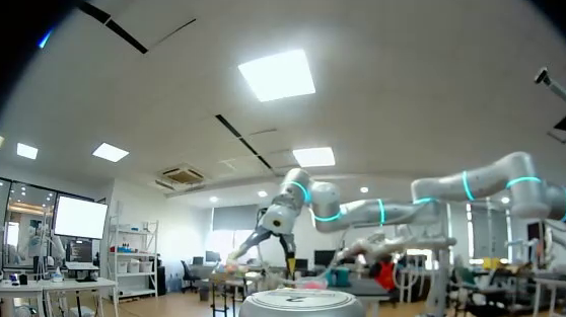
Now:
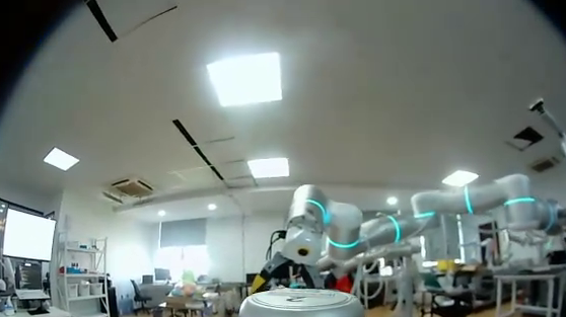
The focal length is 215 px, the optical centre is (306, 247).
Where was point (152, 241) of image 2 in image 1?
[205, 225]
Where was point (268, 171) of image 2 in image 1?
[314, 160]
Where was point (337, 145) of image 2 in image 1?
[378, 134]
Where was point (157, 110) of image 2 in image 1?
[200, 107]
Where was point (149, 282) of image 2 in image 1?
[199, 263]
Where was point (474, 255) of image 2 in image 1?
[519, 255]
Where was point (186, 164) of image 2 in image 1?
[233, 154]
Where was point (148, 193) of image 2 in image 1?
[199, 181]
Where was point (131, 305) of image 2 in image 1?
[179, 283]
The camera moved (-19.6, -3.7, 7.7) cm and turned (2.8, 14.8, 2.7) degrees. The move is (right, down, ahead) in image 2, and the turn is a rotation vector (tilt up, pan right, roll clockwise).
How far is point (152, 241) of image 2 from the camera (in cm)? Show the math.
Same point in image 1: (205, 225)
Lens distortion: too large to triangulate
Estimated depth ≈ 484.3 cm
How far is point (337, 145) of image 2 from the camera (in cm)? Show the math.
Same point in image 1: (378, 134)
Lens distortion: too large to triangulate
Estimated depth ≈ 262.5 cm
